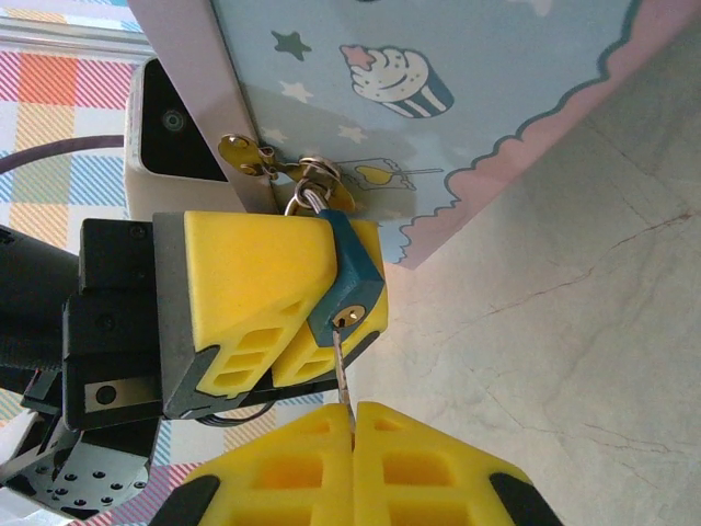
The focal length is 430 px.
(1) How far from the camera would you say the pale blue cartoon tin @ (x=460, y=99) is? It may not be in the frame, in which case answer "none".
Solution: 7.4 cm
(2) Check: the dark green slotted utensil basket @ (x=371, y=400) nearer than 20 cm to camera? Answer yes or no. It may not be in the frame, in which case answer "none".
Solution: none
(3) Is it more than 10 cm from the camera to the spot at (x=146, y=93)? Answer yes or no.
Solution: yes
